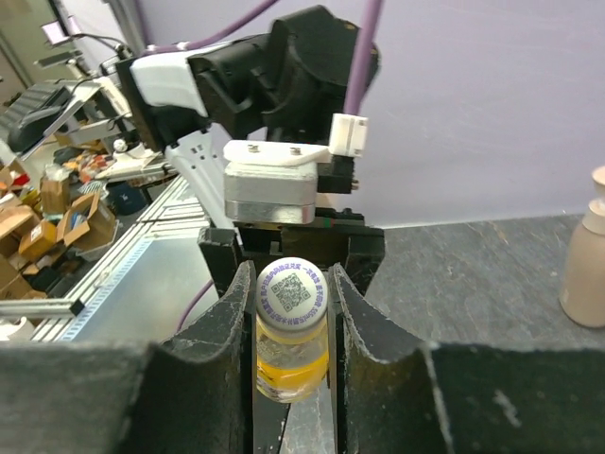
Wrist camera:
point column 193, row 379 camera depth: 46 mm
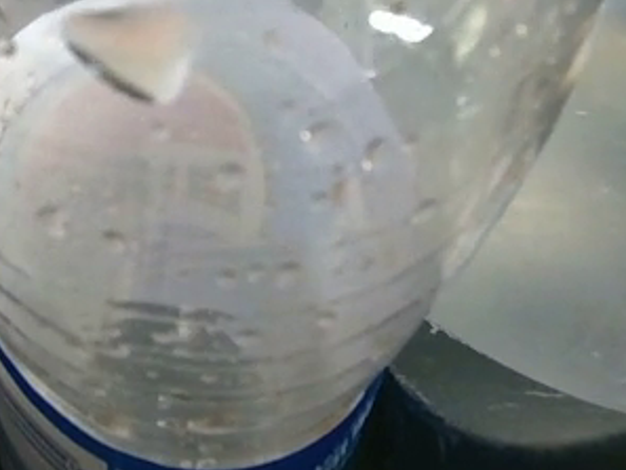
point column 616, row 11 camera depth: 577 mm
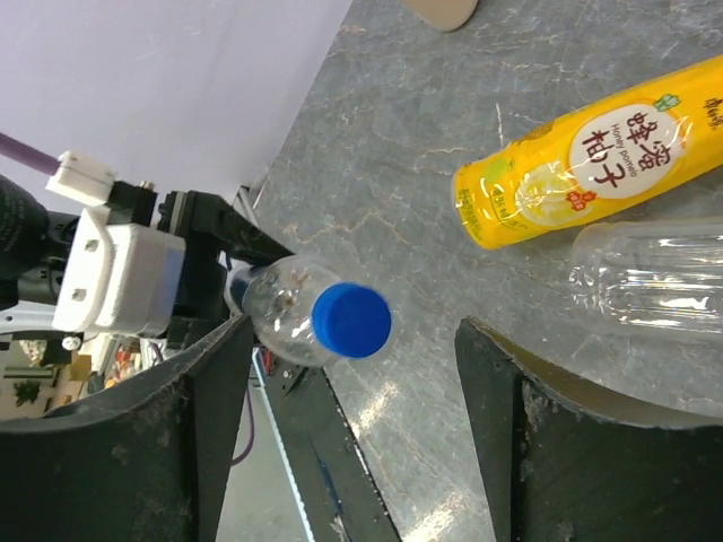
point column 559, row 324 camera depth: 308 mm
